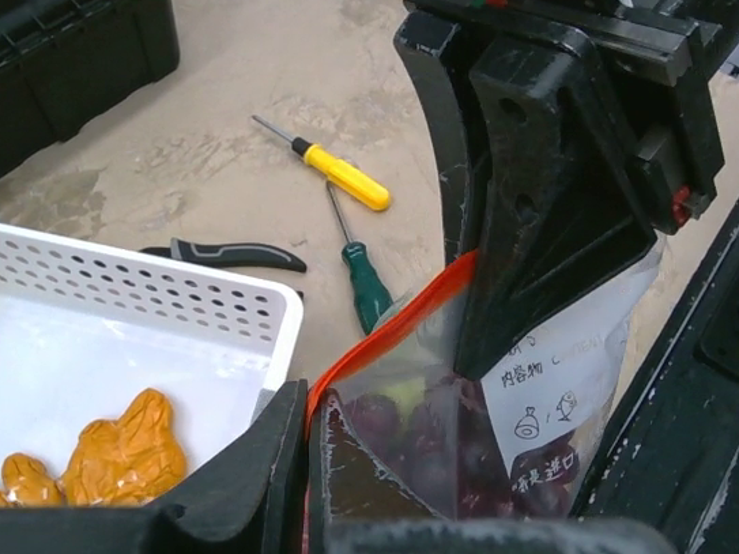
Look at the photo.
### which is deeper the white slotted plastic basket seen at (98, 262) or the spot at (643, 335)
The spot at (643, 335).

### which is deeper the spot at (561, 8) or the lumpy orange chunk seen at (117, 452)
The lumpy orange chunk seen at (117, 452).

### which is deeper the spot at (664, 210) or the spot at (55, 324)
The spot at (55, 324).

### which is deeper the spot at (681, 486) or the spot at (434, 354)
The spot at (681, 486).

